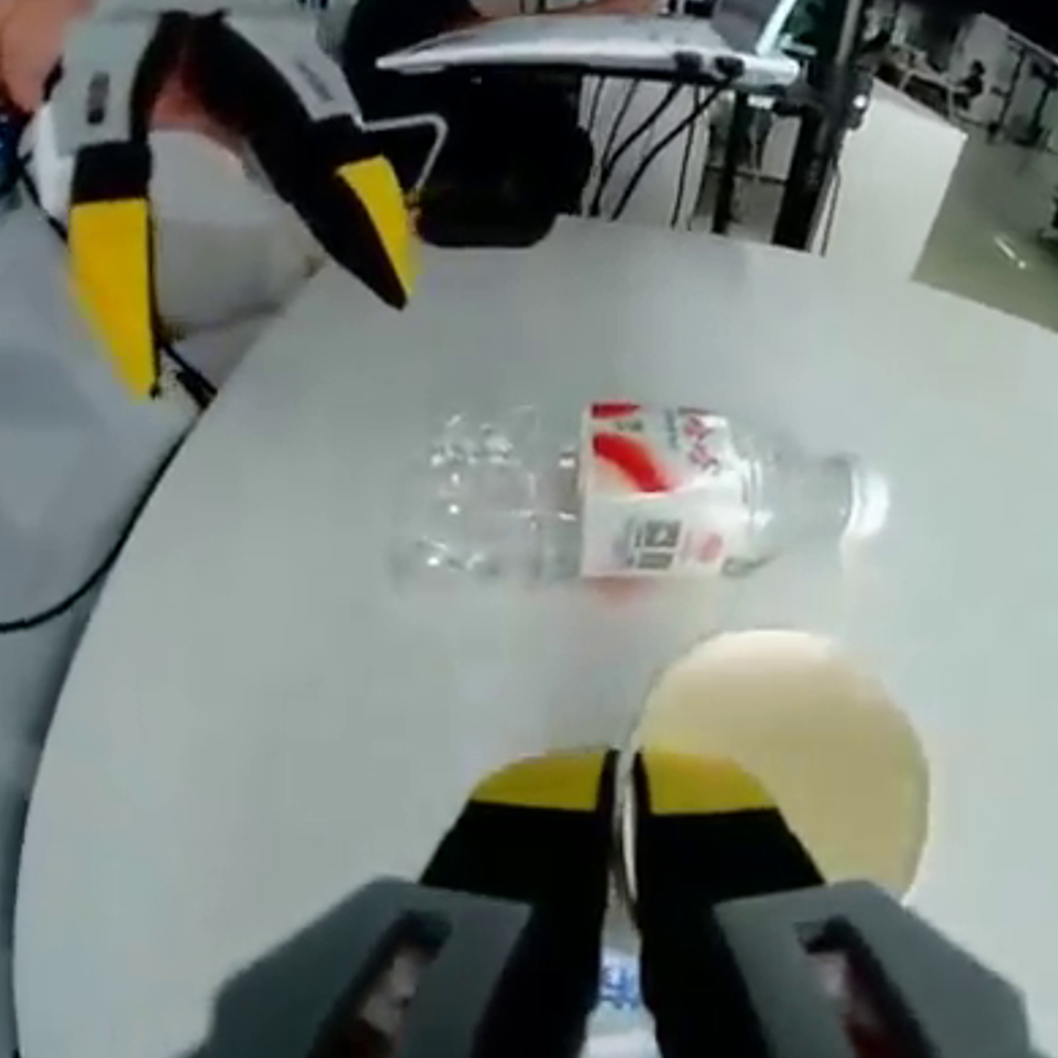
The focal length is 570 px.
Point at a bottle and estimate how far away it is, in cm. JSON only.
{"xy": [659, 490], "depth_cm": 17.1}
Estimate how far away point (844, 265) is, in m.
0.40
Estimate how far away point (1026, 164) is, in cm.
331.9
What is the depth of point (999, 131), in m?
3.54
